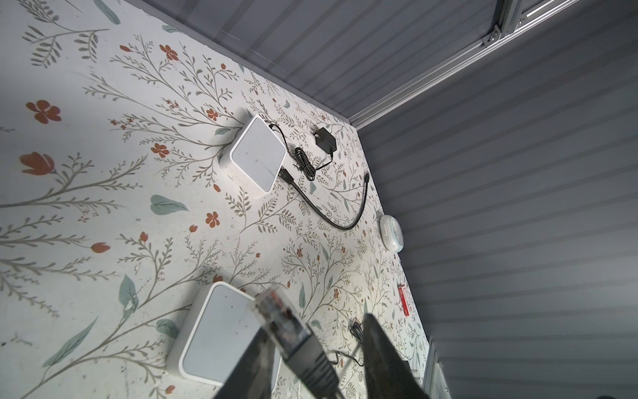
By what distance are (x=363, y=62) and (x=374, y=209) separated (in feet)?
1.222

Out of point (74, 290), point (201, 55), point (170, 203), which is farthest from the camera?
point (201, 55)

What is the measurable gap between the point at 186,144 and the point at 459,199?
705 mm

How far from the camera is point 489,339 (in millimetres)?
650

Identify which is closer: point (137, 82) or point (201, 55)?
point (137, 82)

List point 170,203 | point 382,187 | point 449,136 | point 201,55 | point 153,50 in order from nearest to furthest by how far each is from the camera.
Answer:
1. point 170,203
2. point 153,50
3. point 201,55
4. point 449,136
5. point 382,187

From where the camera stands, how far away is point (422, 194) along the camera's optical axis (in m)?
0.720

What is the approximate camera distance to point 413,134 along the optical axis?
72.4 centimetres

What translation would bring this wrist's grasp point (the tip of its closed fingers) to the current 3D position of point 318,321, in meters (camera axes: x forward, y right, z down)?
(0.237, 0.000, 0.117)

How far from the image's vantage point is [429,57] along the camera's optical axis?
1.983ft

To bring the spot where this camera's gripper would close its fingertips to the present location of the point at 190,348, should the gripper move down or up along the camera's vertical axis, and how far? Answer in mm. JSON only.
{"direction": "down", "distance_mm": 57}

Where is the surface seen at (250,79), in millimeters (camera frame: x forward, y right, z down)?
(377, -116, -189)

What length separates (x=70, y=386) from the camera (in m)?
0.136

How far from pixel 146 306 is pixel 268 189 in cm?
16.8

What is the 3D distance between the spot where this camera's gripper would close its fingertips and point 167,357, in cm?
16.0

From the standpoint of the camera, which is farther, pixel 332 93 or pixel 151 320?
pixel 332 93

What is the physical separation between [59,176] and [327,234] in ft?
1.118

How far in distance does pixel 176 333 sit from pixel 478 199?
29.23 inches

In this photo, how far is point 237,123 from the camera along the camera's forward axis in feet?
1.054

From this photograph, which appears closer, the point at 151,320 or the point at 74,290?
the point at 74,290

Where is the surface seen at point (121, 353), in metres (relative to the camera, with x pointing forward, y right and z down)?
(0.158, -0.139, 0.102)

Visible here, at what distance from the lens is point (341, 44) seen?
45.9cm

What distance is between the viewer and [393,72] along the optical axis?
2.029ft

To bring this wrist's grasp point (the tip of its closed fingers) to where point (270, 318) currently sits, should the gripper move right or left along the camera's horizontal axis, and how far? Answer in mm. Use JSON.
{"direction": "left", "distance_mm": 21}

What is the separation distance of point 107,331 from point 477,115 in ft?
2.697

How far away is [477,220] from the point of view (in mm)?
648

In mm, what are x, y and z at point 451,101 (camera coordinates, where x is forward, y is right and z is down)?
(664, 392, -271)
